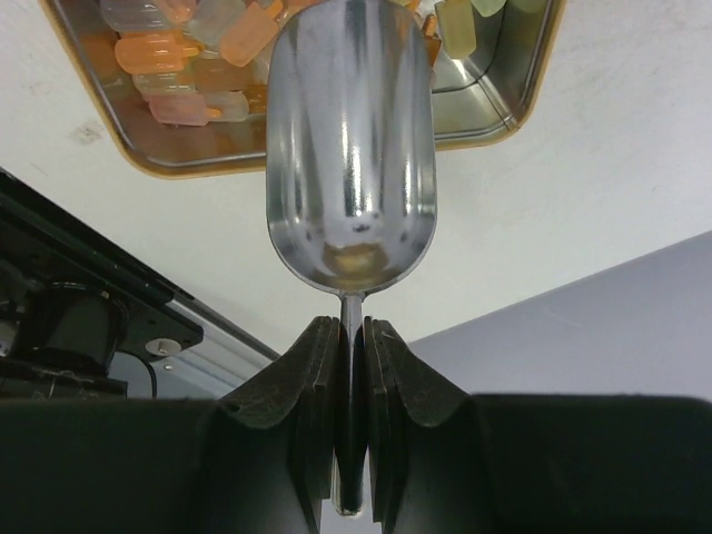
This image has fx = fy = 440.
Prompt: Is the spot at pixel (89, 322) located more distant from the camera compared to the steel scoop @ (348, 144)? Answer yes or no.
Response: yes

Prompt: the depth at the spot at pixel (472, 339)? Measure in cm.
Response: 46.1 centimeters

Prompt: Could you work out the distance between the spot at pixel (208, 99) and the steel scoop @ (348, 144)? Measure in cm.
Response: 12.0 centimeters

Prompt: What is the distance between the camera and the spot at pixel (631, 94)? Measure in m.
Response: 0.257 meters

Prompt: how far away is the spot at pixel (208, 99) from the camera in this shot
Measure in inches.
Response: 8.2 inches

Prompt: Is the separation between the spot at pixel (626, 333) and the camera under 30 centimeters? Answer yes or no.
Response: no

